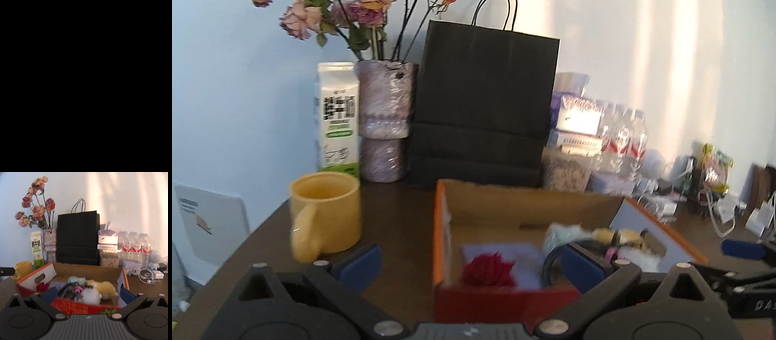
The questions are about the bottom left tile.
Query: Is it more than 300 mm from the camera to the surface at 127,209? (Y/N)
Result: Y
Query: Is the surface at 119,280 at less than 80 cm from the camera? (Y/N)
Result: Y
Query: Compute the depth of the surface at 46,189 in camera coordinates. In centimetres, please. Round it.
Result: 64 cm
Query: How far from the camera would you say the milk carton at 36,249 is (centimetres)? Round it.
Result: 59 cm
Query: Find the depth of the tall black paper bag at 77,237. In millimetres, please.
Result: 540 mm
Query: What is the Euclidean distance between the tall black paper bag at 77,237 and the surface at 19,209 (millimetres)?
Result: 822 mm
